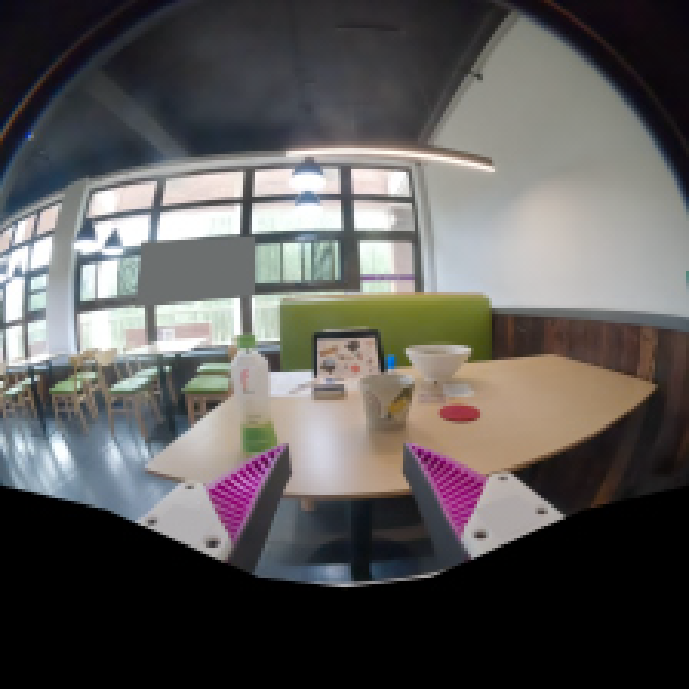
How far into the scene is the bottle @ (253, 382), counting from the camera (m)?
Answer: 0.382 meters
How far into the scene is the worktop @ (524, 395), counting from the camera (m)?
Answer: 0.556 meters
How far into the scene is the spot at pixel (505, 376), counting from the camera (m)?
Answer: 0.732 meters
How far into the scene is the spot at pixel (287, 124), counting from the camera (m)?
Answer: 2.402 meters
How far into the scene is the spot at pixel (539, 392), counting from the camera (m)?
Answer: 0.555 meters
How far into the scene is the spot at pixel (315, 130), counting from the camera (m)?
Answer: 2.582 meters
